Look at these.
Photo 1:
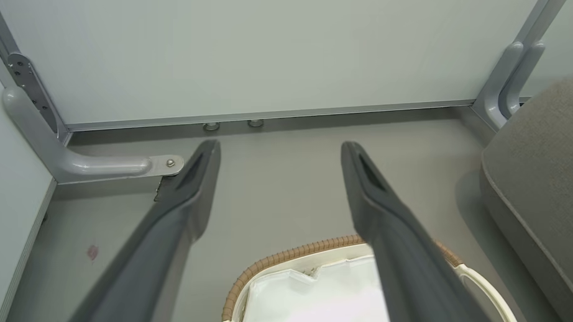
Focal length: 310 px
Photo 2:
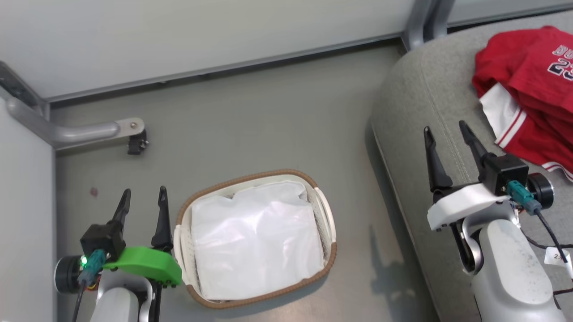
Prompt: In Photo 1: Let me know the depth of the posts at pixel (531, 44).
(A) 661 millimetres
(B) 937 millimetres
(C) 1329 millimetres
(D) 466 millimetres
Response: A

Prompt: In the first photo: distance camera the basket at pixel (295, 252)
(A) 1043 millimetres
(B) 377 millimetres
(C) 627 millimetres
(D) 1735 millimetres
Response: B

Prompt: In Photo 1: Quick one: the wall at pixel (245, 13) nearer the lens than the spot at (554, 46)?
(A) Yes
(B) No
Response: A

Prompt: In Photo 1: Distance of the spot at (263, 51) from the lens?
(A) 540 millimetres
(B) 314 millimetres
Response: A

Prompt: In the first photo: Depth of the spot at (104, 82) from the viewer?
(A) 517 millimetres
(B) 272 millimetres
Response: A

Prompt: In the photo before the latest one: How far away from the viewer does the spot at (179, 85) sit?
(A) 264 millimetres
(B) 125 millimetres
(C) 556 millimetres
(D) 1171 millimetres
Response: C

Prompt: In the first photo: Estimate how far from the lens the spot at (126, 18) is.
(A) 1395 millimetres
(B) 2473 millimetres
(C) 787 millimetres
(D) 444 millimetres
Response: D

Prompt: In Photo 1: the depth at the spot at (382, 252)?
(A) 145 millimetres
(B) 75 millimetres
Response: B

